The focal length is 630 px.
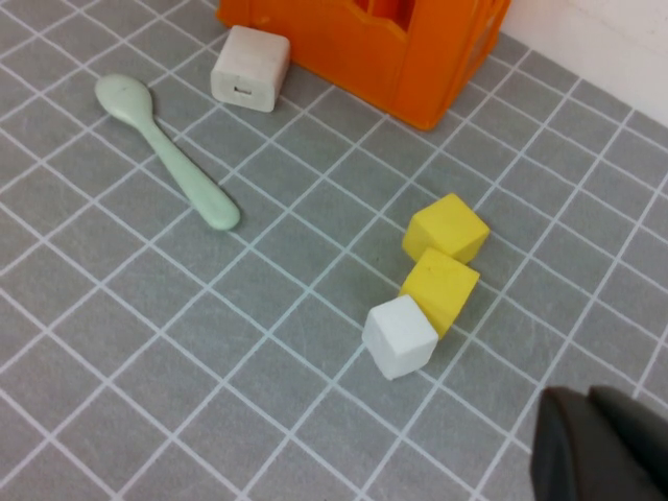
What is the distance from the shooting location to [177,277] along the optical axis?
0.398 metres

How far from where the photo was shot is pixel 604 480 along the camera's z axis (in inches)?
3.28

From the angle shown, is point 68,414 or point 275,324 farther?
point 275,324

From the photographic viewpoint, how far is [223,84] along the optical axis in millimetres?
467

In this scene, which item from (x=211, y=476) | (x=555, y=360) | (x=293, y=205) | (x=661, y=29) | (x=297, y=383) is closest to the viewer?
(x=211, y=476)

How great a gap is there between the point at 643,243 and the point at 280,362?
27.8 centimetres

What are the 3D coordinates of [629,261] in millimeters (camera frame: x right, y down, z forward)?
(209, -2, 449)

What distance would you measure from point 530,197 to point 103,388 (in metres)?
0.318

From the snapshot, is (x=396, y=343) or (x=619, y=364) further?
(x=619, y=364)

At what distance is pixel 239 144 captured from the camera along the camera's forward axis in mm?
461

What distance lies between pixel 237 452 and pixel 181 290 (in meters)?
0.107

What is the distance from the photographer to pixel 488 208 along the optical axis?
1.504ft

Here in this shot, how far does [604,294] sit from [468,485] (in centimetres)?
16.9

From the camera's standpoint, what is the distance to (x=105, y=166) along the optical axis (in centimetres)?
43.5

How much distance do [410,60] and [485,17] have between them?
0.058 m

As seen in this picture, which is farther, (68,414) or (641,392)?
(641,392)

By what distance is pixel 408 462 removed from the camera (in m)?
0.354

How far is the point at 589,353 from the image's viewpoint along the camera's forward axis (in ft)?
1.332

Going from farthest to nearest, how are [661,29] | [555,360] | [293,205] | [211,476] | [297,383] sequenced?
[661,29] → [293,205] → [555,360] → [297,383] → [211,476]

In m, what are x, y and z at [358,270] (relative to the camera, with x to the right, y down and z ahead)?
(0.018, 0.004, 0.417)

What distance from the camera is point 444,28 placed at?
1.385 ft

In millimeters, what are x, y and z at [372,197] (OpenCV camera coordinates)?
(29, -48, 452)

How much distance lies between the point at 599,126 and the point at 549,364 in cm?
22.4
